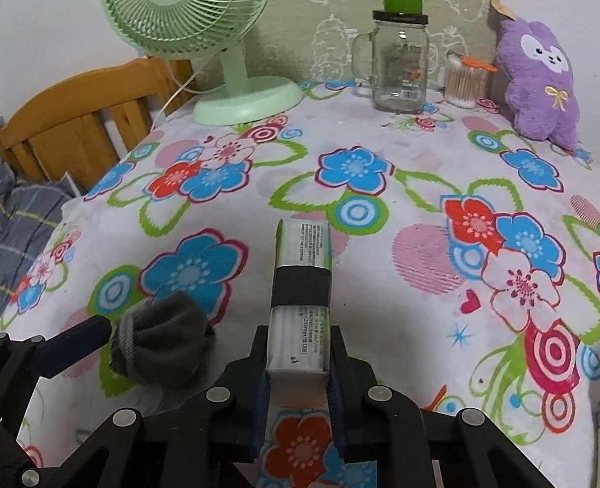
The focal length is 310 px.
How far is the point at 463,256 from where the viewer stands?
197 millimetres

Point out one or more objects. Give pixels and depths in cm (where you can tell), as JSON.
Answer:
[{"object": "tissue pack", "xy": [302, 296], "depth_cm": 10.7}, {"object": "purple plush toy", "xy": [542, 83]}, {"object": "glass mug jar", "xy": [399, 63]}, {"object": "cotton swab cup", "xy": [463, 83], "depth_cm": 36.2}]

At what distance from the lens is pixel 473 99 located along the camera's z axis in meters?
0.379

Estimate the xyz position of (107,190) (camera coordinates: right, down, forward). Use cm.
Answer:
(-23.3, -6.8, 31.4)

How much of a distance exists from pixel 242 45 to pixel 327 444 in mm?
464

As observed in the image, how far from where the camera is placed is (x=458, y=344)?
6.06 inches

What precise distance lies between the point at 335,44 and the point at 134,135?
482mm

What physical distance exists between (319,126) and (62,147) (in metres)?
0.785

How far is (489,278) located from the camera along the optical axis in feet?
0.594

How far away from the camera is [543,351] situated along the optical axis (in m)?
0.138

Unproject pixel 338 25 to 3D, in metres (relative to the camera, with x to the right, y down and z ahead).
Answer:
(0.064, -0.364, 0.409)

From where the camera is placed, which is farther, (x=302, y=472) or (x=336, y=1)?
(x=336, y=1)

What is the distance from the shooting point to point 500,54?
0.319 meters

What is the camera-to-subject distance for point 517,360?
5.49 inches

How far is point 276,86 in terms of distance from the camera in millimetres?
422

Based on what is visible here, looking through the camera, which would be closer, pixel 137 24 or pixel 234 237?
pixel 234 237

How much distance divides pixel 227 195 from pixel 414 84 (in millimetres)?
272

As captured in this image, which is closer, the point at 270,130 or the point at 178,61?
the point at 270,130
